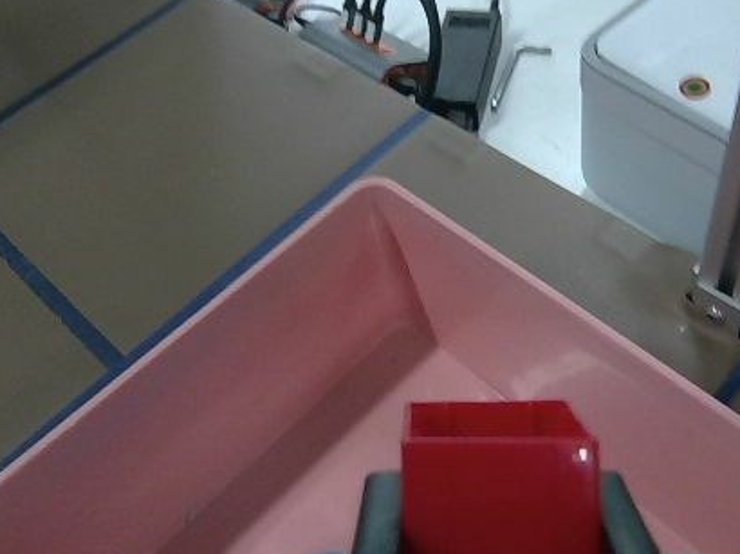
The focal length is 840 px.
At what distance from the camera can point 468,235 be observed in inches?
13.32

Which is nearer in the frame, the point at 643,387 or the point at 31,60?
the point at 643,387

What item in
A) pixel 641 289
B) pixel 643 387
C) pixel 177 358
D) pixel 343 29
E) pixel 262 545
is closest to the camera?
pixel 643 387

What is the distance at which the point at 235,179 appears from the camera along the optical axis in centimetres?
52.7

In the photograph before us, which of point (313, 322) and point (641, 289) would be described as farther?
point (641, 289)

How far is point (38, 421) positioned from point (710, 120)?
382mm

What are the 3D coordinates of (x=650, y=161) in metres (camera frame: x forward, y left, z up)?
(0.478, -0.164, 0.067)

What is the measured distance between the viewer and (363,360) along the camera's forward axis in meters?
0.430

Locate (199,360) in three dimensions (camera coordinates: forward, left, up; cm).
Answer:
(34.8, 6.8, -3.3)

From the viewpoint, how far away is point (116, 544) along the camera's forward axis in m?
0.371

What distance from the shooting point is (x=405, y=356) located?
16.81 inches

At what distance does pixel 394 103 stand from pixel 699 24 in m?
0.193

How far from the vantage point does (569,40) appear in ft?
2.144

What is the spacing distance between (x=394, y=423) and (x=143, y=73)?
0.338 metres

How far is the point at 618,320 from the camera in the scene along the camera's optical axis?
1.377ft

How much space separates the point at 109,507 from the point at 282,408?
0.087 m

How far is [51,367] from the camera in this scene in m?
0.468

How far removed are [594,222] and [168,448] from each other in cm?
24.9

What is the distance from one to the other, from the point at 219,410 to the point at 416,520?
0.814ft

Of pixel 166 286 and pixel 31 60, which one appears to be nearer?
pixel 166 286

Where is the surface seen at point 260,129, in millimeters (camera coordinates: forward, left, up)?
(549, 71, 97)

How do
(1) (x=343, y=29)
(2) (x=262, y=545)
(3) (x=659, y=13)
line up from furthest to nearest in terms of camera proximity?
(1) (x=343, y=29), (3) (x=659, y=13), (2) (x=262, y=545)

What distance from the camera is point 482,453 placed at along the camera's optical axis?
0.452 feet
